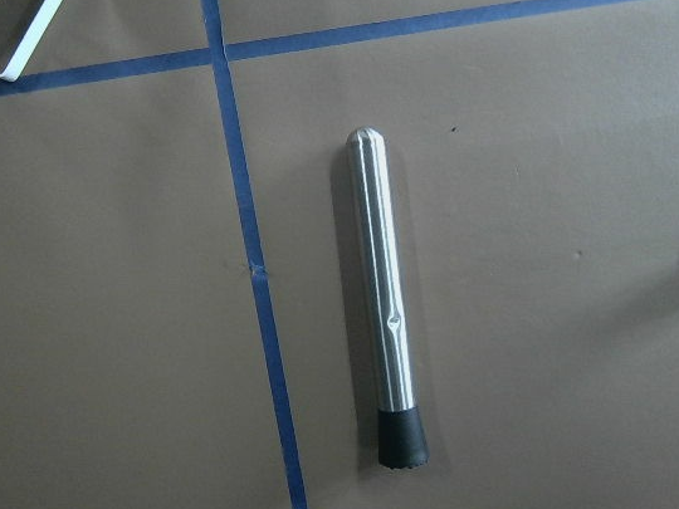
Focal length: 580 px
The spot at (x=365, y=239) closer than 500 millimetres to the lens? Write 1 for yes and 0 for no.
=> 1
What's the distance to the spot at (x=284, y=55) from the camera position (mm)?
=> around 355 millimetres
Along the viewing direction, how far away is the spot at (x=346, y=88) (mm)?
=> around 359 millimetres
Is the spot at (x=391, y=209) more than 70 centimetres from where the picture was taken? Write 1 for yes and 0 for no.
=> 0
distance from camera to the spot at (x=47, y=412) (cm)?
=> around 36.4 centimetres
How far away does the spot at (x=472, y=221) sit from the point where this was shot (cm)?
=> around 37.0 centimetres
